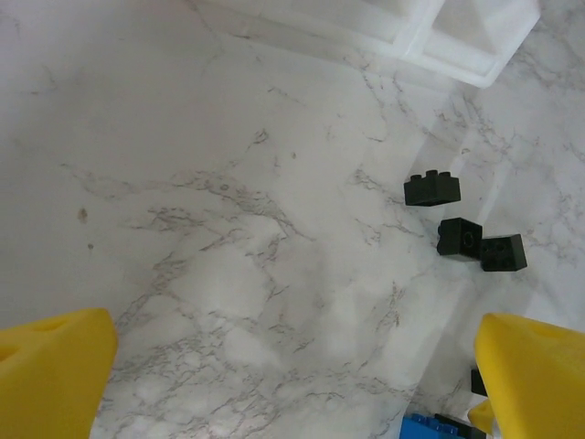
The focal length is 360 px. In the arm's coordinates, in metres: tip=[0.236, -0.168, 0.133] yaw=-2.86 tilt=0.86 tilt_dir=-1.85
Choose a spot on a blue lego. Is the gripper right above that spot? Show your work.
Blue lego: at (419, 425)
Spot straight below the gripper: (178, 304)
Error right in the picture ≈ 0.171 m
Error up in the picture ≈ -0.088 m
Picture right, in the arm's axes = (cos(yaw), sin(yaw)) = (cos(-2.86), sin(-2.86)) = (-0.961, -0.278)
Picture up, in the arm's axes = (-sin(yaw), cos(yaw)) = (0.278, -0.961)
Move = error right * picture right + error up * picture up = 0.171 * (-0.961, -0.278) + (-0.088) * (0.278, -0.961) = (-0.189, 0.037) m
Target = tip + move = (0.236, -0.168) + (-0.189, 0.037) = (0.047, -0.131) m
Length of the move = sqrt((-0.189)^2 + 0.037^2) = 0.193 m
Lined up (within 0.02 m)? 0.193 >= 0.02, so no
